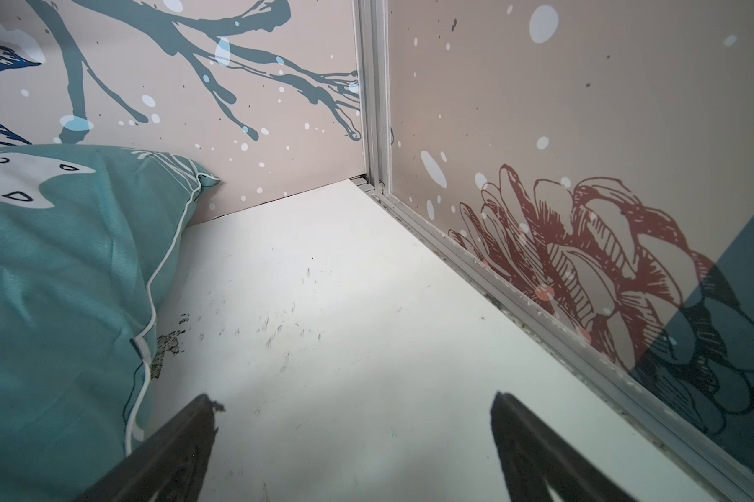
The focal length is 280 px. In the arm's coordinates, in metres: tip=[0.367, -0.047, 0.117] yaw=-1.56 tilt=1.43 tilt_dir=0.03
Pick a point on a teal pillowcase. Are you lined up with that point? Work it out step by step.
Teal pillowcase: at (42, 283)
Going straight down, the gripper lands: below the picture
Gap right in the picture ≈ -0.162 m
Gap up in the picture ≈ 0.059 m
Picture right, in the arm's axes = (cos(yaw), sin(yaw)) = (cos(-1.56), sin(-1.56)) = (0.011, -1.000)
Picture up, in the arm's axes = (-sin(yaw), cos(yaw)) = (1.000, 0.011)
Move = gap right · picture right + gap up · picture up = -0.162 · (0.011, -1.000) + 0.059 · (1.000, 0.011) = (0.057, 0.163) m
Target = tip + move = (0.367, -0.047) + (0.057, 0.163) = (0.424, 0.116) m
Length of the move = √(0.057² + 0.163²) = 0.173 m
Lined up (within 0.02 m)? 0.173 ≥ 0.02, so no
